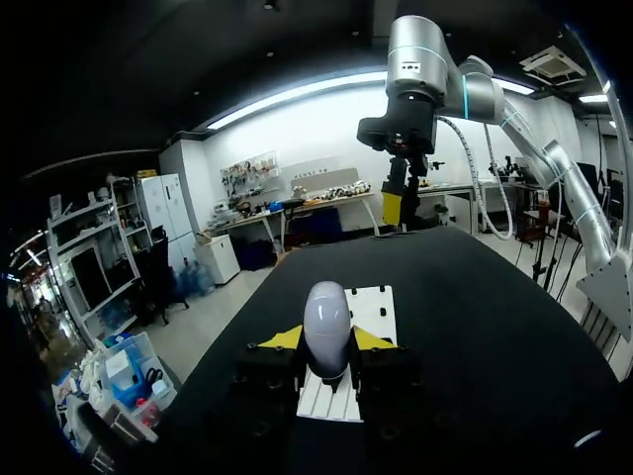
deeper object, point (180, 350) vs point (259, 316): point (180, 350)
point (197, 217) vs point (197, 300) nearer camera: point (197, 300)
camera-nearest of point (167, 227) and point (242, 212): point (167, 227)
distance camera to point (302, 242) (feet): 10
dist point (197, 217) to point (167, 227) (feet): 2
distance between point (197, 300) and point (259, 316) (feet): 8
